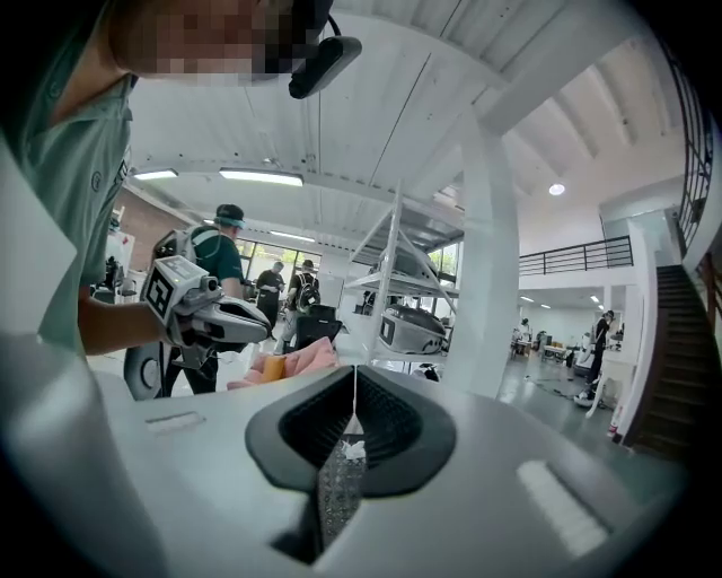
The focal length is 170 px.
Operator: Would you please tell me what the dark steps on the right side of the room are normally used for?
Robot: They are used for walking up or down between floors.
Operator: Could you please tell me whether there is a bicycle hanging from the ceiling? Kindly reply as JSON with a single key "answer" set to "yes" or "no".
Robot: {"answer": "no"}
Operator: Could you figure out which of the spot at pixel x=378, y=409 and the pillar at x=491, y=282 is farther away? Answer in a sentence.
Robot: When the spot at pixel x=378, y=409 and the pillar at x=491, y=282 are compared by camera distance, the farther is the pillar at x=491, y=282.
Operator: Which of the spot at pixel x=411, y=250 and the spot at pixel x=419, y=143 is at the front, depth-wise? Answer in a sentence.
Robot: Of the two, the spot at pixel x=411, y=250 and the spot at pixel x=419, y=143, the one nearest the camera is the spot at pixel x=411, y=250.
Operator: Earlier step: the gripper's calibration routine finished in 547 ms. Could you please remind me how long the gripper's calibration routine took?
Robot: 547 ms
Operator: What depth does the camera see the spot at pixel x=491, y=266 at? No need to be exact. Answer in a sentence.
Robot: The z-distance from the camera to the spot at pixel x=491, y=266 is 67 cm.
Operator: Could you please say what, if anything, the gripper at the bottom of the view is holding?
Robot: Nothing that I can see
